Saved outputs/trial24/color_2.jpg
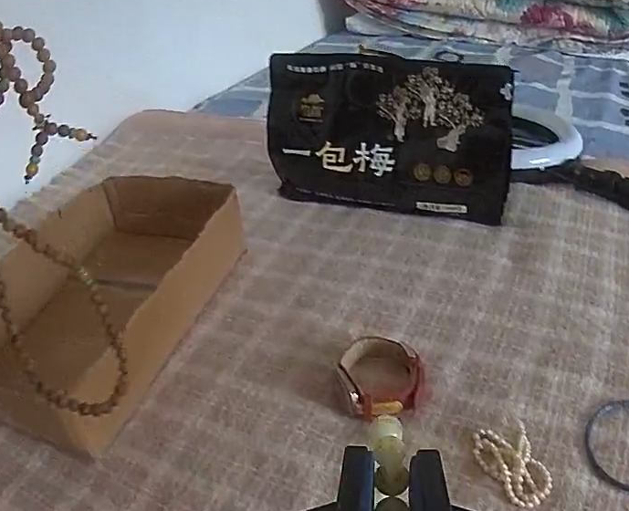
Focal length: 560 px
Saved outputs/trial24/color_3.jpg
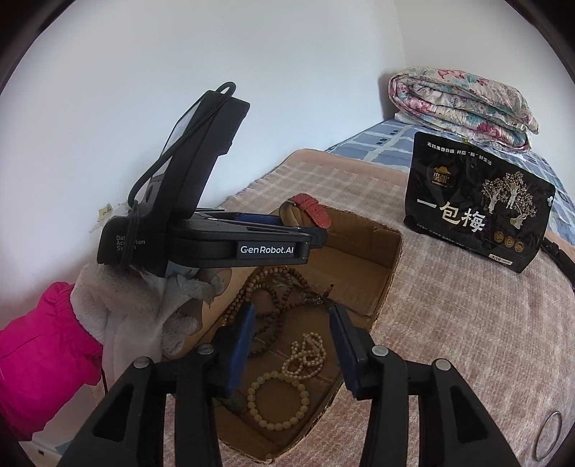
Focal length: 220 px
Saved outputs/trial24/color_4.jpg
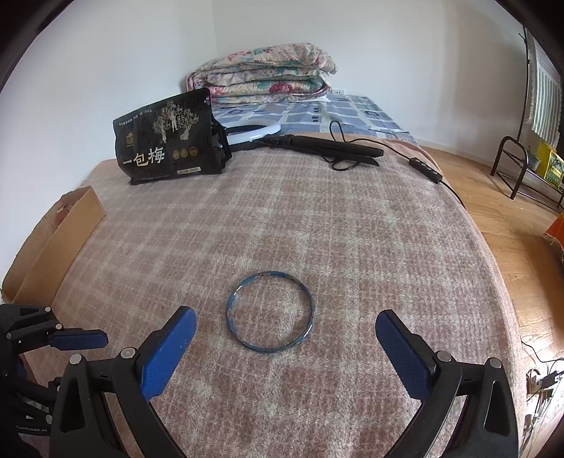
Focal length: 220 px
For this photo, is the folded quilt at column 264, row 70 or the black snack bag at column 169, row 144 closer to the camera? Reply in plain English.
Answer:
Between the folded quilt at column 264, row 70 and the black snack bag at column 169, row 144, the one closer to the camera is the black snack bag.
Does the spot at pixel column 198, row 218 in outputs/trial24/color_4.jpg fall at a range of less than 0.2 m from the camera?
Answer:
no
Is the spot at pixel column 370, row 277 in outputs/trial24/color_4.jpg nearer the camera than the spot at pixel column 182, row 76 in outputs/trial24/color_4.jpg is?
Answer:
yes
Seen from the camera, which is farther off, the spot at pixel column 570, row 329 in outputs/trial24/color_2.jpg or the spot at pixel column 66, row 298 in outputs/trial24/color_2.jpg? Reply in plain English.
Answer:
Comparing the spot at pixel column 570, row 329 in outputs/trial24/color_2.jpg with the spot at pixel column 66, row 298 in outputs/trial24/color_2.jpg, the object at greater depth is the spot at pixel column 66, row 298 in outputs/trial24/color_2.jpg.
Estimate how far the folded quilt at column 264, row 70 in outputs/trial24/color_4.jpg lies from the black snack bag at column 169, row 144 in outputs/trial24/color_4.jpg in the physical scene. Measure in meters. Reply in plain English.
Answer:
The folded quilt at column 264, row 70 in outputs/trial24/color_4.jpg lies at a distance from the black snack bag at column 169, row 144 in outputs/trial24/color_4.jpg of about 0.814 m.
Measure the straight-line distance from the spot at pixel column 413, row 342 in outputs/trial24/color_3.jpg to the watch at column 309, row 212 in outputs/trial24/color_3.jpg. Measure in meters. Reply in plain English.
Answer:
Measured point to point, the spot at pixel column 413, row 342 in outputs/trial24/color_3.jpg and the watch at column 309, row 212 in outputs/trial24/color_3.jpg are 0.173 m apart.
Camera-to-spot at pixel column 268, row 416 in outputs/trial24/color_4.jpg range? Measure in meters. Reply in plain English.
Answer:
Looking through the camera, the spot at pixel column 268, row 416 in outputs/trial24/color_4.jpg is about 0.108 m away.
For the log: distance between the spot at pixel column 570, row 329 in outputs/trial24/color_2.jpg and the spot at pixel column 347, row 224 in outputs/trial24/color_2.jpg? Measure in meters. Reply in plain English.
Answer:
The straight-line distance between the spot at pixel column 570, row 329 in outputs/trial24/color_2.jpg and the spot at pixel column 347, row 224 in outputs/trial24/color_2.jpg is 0.233 m.
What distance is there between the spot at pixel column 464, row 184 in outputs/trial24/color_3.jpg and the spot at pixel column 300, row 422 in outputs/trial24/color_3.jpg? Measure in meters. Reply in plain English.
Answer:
The estimated distance from the spot at pixel column 300, row 422 in outputs/trial24/color_3.jpg to the spot at pixel column 464, row 184 in outputs/trial24/color_3.jpg is 0.336 m.
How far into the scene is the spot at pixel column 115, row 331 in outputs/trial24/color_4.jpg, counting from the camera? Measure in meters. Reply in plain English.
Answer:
From the lens, the spot at pixel column 115, row 331 in outputs/trial24/color_4.jpg is about 0.150 m away.
